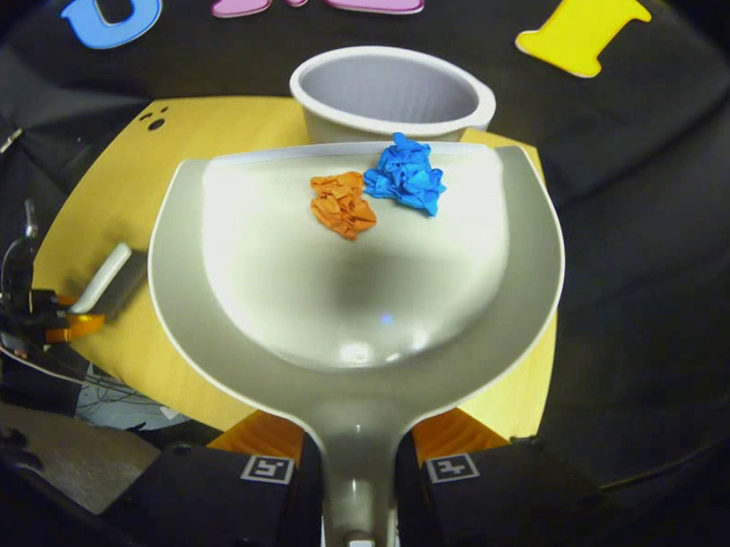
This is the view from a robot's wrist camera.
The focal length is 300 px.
Q1. Can I get the width of the orange paper wad seen at (342, 203)?
a. 3.1 centimetres b. 5.2 centimetres
A1. a

Q2. Give me the depth of the white ribbed garbage bin seen at (391, 91).
a. 58.3 centimetres b. 28.1 centimetres c. 40.5 centimetres
A2. c

Q3. Between the orange paper wad seen at (342, 203) and the blue paper wad seen at (406, 174), what's the distance?
a. 8.3 centimetres b. 4.1 centimetres c. 1.0 centimetres d. 2.0 centimetres
A3. b

Q4. How far is the grey dustpan seen at (355, 285) located from the white ribbed garbage bin seen at (391, 91)?
a. 18.1 centimetres b. 27.1 centimetres c. 40.6 centimetres
A4. c

Q5. Find the distance between the blue paper wad seen at (406, 174) and the camera.
a. 16.1 centimetres b. 7.5 centimetres c. 11.0 centimetres d. 23.5 centimetres
A5. a

